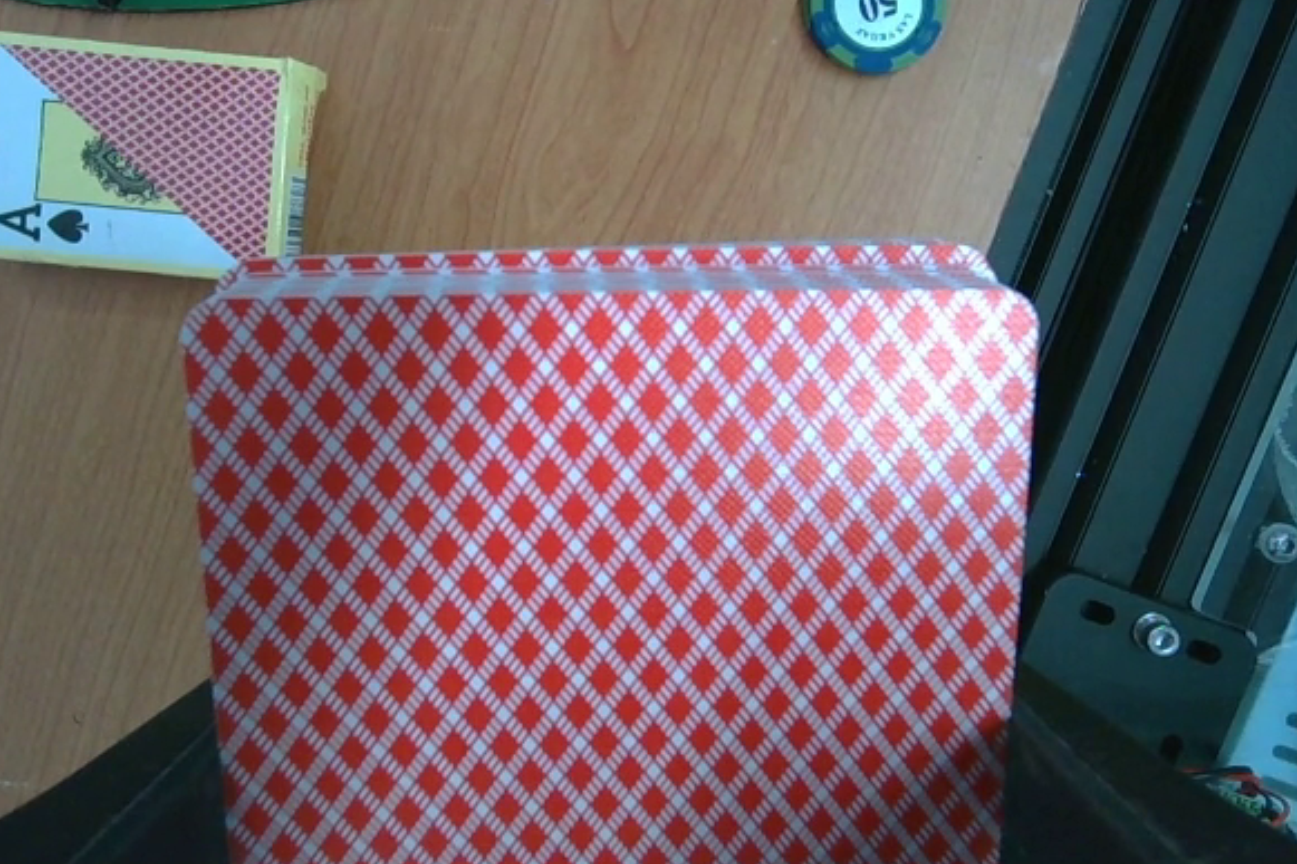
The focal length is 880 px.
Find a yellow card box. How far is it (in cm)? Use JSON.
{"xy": [141, 159], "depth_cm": 24.7}
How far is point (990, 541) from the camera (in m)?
0.071
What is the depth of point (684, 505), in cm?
6.9
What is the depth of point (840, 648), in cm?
7.1
